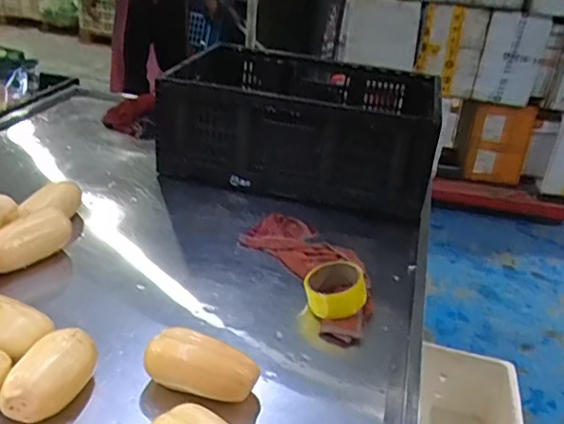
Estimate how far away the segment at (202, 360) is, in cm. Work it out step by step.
Edges: (147, 345), (254, 386)
Real size ≈ 14.8 cm
Size in the image = √((254 - 147)² + (386 - 345)²) = 115 px
Focal length ≈ 570 px
Depth = focal length · real size / size in the image = 570 · 14.8 / 115 = 73.4 cm
